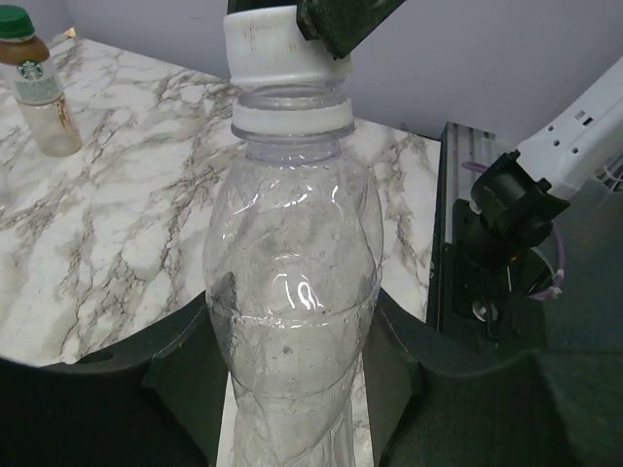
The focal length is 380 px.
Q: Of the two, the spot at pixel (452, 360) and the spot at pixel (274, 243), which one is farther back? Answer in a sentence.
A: Of the spot at pixel (452, 360) and the spot at pixel (274, 243), the more remote from the camera is the spot at pixel (274, 243).
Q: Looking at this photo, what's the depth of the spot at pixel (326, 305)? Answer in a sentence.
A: The scene depth at the spot at pixel (326, 305) is 3.8in.
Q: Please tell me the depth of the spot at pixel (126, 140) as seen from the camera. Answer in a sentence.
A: The range from the camera to the spot at pixel (126, 140) is 21.6in.
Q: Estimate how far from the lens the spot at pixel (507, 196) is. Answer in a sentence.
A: The spot at pixel (507, 196) lies at roughly 15.8in from the camera.
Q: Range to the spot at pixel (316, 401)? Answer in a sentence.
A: Along the camera's viewing axis, the spot at pixel (316, 401) is 4.3in out.
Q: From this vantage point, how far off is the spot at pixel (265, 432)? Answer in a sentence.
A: Seen from the camera, the spot at pixel (265, 432) lies at a depth of 4.5in.
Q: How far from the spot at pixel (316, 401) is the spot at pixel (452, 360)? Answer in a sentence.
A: A string stretched from the spot at pixel (452, 360) to the spot at pixel (316, 401) would measure 2.0in.
